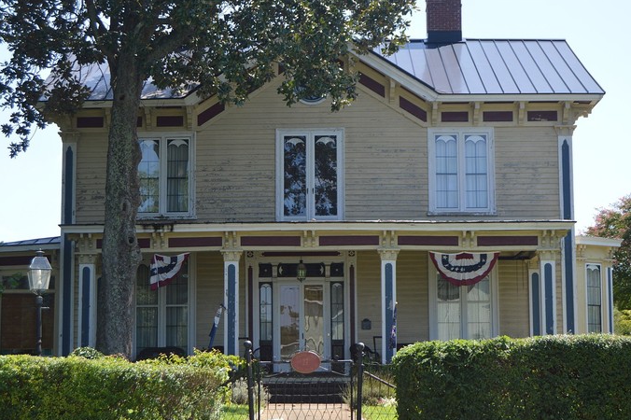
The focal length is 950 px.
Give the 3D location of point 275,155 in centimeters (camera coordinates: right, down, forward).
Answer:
(-92, -126, 2183)

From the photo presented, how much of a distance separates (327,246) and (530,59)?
7.76 m

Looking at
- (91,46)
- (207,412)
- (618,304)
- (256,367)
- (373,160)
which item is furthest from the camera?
(618,304)

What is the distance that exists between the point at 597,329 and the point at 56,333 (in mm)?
12843

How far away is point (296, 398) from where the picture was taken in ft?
61.3

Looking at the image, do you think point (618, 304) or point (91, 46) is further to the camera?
point (618, 304)

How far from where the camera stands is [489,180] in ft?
71.8

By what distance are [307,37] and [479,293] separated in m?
8.14

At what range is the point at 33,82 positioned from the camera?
1917 centimetres

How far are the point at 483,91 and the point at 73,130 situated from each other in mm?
9564

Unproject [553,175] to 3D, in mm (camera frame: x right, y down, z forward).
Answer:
(5503, -809, 21938)

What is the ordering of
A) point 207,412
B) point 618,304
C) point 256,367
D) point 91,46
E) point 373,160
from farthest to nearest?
point 618,304 → point 373,160 → point 91,46 → point 256,367 → point 207,412

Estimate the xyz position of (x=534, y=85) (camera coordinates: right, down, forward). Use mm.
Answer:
(5112, -2912, 22169)

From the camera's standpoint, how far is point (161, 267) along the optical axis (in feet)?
68.3

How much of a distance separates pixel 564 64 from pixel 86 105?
1162 cm

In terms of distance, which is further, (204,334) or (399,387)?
(204,334)

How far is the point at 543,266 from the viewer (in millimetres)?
20326

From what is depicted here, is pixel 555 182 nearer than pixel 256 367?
No

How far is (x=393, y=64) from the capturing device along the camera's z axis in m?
21.5

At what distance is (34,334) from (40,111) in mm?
5578

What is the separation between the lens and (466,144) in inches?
872

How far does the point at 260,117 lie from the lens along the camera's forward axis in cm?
2200

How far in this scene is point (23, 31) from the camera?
1834 centimetres
